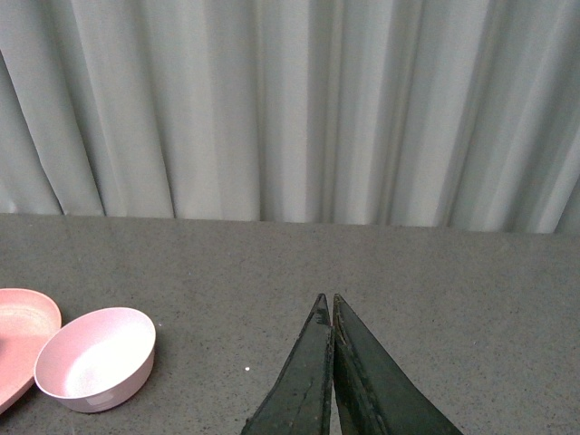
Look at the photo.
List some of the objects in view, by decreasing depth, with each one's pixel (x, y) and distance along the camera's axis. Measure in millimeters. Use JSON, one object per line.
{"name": "gray curtain", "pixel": [458, 113], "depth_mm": 603}
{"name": "salmon pink plate", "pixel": [29, 319], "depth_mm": 478}
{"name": "pink bowl", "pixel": [100, 359], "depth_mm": 426}

